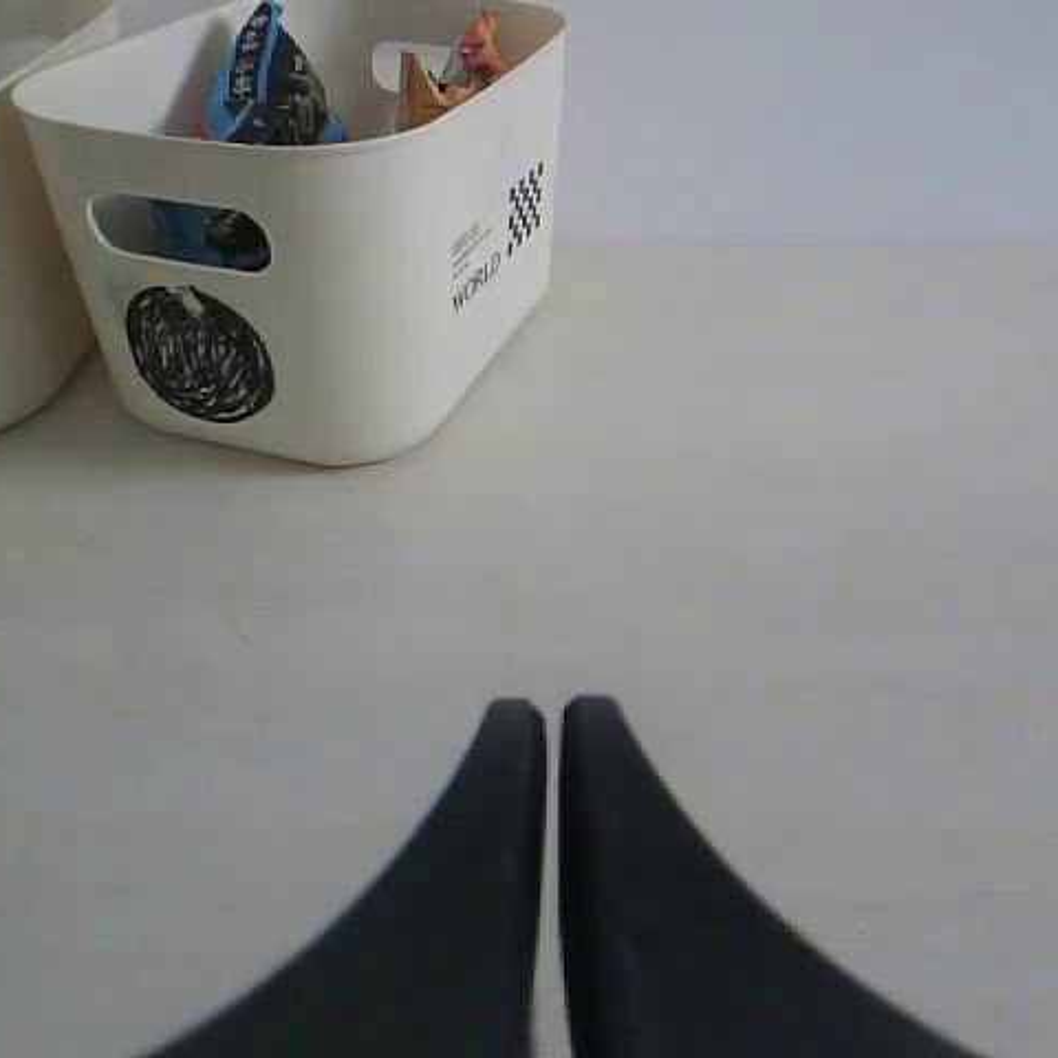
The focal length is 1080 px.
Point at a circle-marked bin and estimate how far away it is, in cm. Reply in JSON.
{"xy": [333, 358], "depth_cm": 42.9}
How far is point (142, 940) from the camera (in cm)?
29.1
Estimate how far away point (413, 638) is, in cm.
38.4
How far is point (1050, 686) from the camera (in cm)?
36.7
